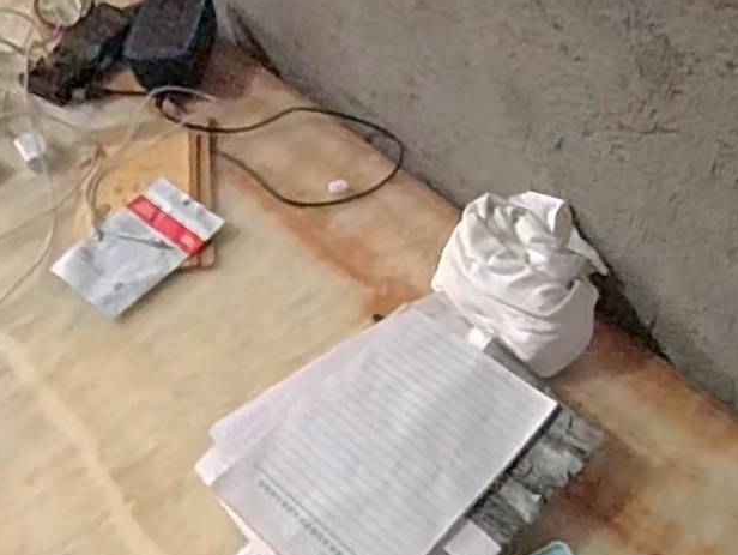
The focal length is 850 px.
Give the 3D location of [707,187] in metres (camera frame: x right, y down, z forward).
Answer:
(0.272, -0.072, 0.675)

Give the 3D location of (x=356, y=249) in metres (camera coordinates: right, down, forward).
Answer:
(-0.014, -0.031, 0.960)

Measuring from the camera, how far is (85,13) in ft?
4.004

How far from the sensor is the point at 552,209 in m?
0.832

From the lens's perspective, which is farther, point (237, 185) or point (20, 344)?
point (237, 185)

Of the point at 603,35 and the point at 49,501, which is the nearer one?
the point at 603,35

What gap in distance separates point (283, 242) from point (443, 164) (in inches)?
8.03

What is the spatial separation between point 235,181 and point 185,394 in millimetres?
283

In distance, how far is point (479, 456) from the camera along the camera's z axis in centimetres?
73.3

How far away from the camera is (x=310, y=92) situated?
44.06 inches

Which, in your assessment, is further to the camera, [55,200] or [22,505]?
[55,200]

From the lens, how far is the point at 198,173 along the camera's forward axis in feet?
3.367

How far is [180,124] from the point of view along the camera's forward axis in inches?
42.25

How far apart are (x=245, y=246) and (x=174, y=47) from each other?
1.087ft

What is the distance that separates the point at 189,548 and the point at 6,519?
0.593ft

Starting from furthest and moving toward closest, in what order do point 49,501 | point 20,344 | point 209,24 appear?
1. point 209,24
2. point 20,344
3. point 49,501

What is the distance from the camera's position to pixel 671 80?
25.23 inches

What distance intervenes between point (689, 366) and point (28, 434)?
2.138 ft

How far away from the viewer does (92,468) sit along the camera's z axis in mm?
823

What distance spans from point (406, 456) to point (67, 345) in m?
0.397

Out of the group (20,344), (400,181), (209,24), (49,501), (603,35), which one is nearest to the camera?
(603,35)

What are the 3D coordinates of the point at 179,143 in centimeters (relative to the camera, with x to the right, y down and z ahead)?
(-23.1, -16.3, 105.6)

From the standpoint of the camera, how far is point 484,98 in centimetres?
85.4
